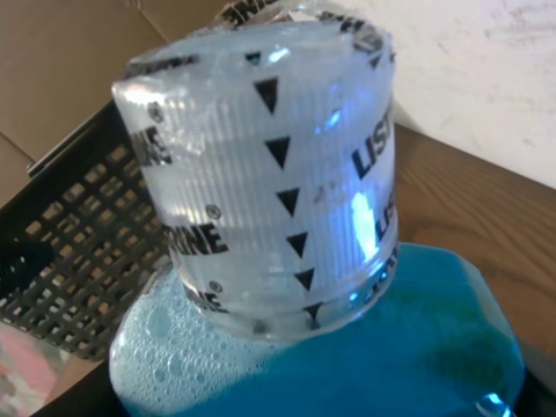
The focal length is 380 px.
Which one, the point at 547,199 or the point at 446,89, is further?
the point at 446,89

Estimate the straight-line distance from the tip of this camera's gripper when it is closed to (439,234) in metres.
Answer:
0.287

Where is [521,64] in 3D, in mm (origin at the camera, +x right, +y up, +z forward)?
(157, 93, 229)

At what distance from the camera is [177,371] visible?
0.064 metres

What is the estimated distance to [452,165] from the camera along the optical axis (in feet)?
1.343

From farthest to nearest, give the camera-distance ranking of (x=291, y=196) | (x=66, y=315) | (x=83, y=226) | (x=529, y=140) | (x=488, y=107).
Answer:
(x=66, y=315)
(x=83, y=226)
(x=488, y=107)
(x=529, y=140)
(x=291, y=196)

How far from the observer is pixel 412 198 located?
0.412 m

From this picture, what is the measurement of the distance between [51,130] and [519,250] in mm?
871

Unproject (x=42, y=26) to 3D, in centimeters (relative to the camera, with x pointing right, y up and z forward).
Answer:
(-45.2, 35.2, 74.6)

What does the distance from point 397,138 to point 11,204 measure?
50.1cm

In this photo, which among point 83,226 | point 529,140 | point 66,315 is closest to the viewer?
point 529,140

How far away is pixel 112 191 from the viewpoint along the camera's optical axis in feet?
1.495

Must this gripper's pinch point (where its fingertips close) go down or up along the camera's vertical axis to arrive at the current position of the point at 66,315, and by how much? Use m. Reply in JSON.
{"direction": "down", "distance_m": 0.111}

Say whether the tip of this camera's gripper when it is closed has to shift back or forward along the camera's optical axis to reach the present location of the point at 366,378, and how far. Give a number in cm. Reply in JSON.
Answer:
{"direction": "back", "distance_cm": 3.5}

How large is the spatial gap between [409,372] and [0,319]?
604 millimetres

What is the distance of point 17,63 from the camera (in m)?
0.766

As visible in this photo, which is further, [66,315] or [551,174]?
[66,315]

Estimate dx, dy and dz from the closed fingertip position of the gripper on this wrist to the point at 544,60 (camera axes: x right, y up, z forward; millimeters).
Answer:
(151, 121, 114)

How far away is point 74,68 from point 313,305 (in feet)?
2.860

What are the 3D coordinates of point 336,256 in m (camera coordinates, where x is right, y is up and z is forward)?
(0.010, -0.008, 0.062)

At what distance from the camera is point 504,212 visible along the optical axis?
0.309 meters

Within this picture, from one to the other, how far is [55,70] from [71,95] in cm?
5.4

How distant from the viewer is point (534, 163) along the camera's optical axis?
29.3cm

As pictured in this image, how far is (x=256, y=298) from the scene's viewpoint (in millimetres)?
63

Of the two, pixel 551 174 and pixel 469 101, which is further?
pixel 469 101

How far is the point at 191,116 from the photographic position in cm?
5.4

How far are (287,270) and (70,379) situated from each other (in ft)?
2.722
